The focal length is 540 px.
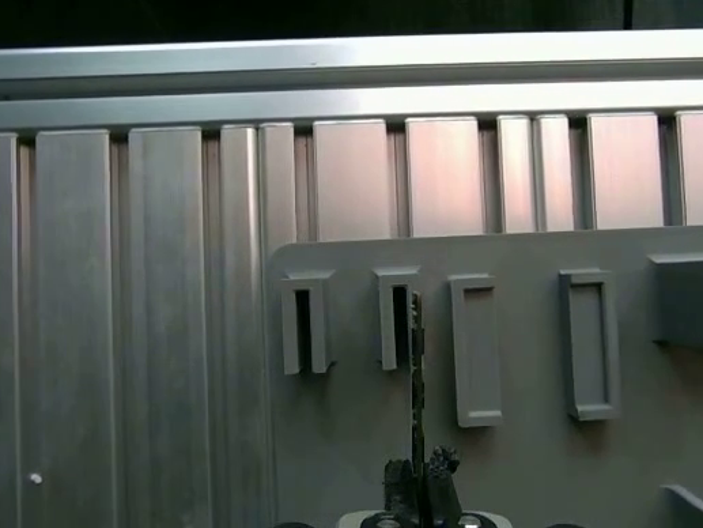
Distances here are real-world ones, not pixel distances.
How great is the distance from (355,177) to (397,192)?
0.75 inches

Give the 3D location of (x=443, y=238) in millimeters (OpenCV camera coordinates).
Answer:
(38, -10, 221)

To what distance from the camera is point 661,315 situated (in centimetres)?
21.5

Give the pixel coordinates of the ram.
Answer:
(416,362)

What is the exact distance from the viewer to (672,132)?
22.8 centimetres

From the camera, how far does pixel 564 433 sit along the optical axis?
21.8 cm

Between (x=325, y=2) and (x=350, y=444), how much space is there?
104.8 centimetres

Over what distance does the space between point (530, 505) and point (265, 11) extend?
1.084 m

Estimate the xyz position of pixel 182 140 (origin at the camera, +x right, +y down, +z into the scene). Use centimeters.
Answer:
(-7.2, -5.2, 23.2)

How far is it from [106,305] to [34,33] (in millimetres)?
1133

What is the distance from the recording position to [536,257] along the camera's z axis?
0.220 meters

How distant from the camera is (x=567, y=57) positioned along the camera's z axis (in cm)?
22.7

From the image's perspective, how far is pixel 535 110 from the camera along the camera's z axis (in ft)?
0.746

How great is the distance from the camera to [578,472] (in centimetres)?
21.8

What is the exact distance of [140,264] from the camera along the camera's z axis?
0.232m
